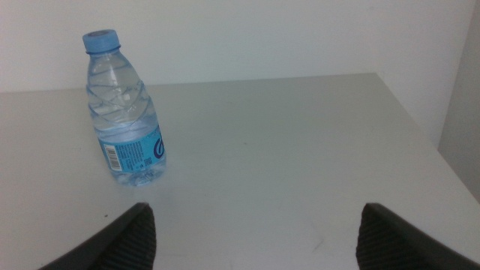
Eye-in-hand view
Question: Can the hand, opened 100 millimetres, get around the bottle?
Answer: Yes

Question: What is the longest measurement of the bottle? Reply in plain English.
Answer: The true length of the bottle, not its pixel size, is 168 millimetres.

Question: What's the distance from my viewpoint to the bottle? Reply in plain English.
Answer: The depth of the bottle is 338 millimetres.

